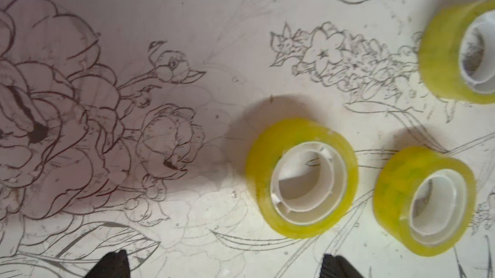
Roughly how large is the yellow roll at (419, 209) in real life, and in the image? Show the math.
Real span ≈ 4.5 cm
Opposite edges: (406, 246), (441, 155)
Apparent span = √((441 − 406)² + (246 − 155)²) = 97 px
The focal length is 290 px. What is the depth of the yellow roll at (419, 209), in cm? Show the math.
Distance = focal length × real span / apparent span = 290 × 4.5 / 97 = 13.5 cm
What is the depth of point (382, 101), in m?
0.14
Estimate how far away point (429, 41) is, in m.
0.14
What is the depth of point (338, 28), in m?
0.13
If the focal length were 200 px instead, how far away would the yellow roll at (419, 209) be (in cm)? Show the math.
Distance = focal length × real span / apparent span = 200 × 4.5 / 97 = 9.3 cm
